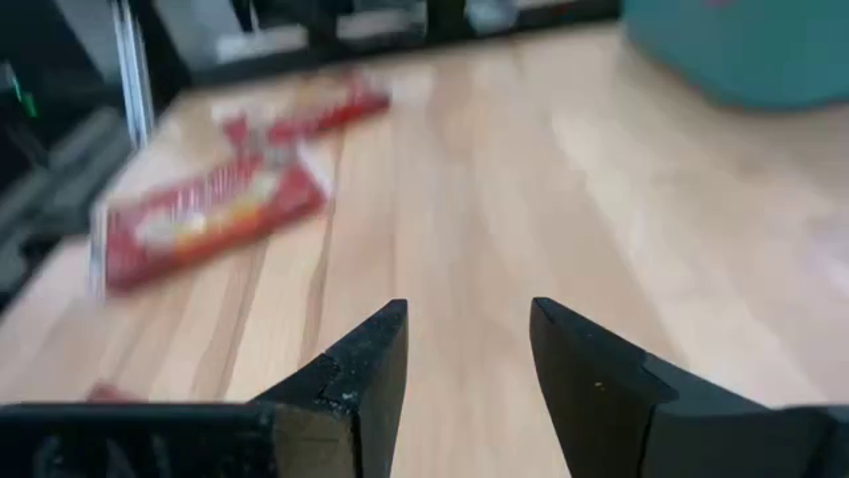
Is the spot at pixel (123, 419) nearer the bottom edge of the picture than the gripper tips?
Yes.

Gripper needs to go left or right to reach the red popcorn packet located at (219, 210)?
Left.

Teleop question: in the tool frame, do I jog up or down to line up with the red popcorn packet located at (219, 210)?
Down.

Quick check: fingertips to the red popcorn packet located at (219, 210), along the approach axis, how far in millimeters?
221 mm.

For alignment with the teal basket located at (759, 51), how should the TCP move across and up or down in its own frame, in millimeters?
Right 237 mm / up 77 mm.

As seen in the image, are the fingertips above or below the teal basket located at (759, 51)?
Below.

